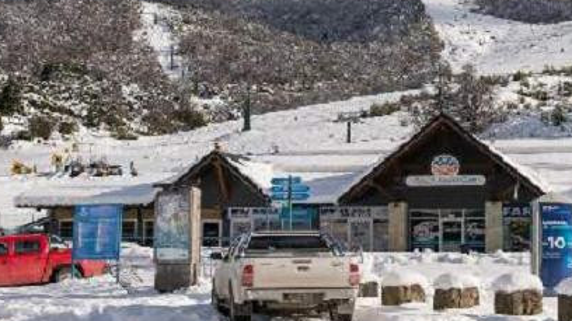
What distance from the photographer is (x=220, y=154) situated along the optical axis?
44075 millimetres

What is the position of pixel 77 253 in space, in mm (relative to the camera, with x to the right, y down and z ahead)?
(-5469, 2438, 27751)

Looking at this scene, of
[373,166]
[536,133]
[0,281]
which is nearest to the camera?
[0,281]

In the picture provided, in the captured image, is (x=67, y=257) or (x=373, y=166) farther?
(x=373, y=166)

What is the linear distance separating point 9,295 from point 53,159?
4989 centimetres

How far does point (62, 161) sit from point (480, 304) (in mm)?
58053

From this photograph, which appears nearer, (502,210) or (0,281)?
(0,281)

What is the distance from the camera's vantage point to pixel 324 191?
43.8m

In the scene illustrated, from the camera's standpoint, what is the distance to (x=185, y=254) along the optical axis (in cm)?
2496

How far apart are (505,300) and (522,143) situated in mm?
38697

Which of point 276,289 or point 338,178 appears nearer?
point 276,289

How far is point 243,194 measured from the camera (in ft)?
147

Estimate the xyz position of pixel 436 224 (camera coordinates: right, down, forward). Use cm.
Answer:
(634, 272, 4285)

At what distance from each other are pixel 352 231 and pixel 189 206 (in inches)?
771

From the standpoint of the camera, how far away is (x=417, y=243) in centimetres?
4285

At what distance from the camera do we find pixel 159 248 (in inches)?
1009

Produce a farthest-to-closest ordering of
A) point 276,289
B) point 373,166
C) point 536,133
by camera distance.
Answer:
point 536,133
point 373,166
point 276,289

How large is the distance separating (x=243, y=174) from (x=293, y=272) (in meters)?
27.1

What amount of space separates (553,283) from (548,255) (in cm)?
60

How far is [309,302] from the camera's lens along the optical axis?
1700 cm

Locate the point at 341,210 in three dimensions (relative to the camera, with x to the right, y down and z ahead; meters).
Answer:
(2.37, 2.16, 43.81)

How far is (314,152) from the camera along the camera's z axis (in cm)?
5220

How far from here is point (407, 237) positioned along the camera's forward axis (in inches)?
1680
